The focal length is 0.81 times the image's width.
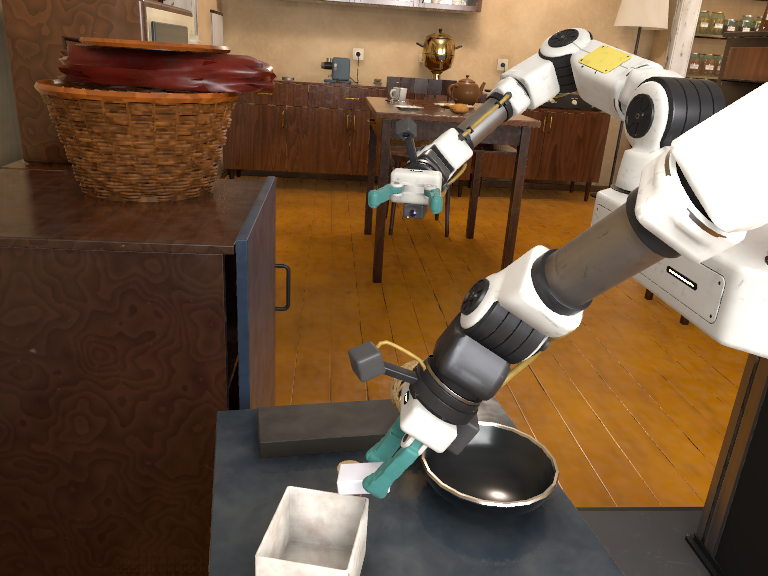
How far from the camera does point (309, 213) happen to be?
157.80 inches

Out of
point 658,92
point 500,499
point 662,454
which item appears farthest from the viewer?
point 662,454

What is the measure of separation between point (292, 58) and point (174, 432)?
4186mm

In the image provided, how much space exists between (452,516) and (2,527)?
2.853 ft

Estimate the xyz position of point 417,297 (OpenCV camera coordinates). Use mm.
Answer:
(146, 41, 2739)

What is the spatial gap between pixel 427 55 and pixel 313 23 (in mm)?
912

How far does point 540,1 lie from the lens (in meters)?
4.736

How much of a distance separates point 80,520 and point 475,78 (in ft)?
14.690

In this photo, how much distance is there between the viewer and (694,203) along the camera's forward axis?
363mm

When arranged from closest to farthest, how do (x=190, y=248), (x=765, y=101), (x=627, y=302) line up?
(x=765, y=101), (x=190, y=248), (x=627, y=302)

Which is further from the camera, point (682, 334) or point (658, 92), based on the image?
point (682, 334)

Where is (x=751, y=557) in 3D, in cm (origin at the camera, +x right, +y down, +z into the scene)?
(53.8, 39.5, 91.9)

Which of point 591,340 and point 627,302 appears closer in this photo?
point 591,340

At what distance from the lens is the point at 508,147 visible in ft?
9.390

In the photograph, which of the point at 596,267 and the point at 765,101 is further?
the point at 596,267

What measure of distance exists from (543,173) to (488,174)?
42.1 centimetres

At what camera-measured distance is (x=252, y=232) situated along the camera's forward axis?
101.1 centimetres

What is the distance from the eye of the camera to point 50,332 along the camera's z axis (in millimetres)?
991

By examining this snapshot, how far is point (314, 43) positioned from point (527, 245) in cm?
235.9

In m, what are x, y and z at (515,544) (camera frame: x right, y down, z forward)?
(0.143, 0.278, 0.681)

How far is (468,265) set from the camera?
3.206 metres

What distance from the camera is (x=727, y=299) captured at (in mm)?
595

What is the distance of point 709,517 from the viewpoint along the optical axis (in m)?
1.024
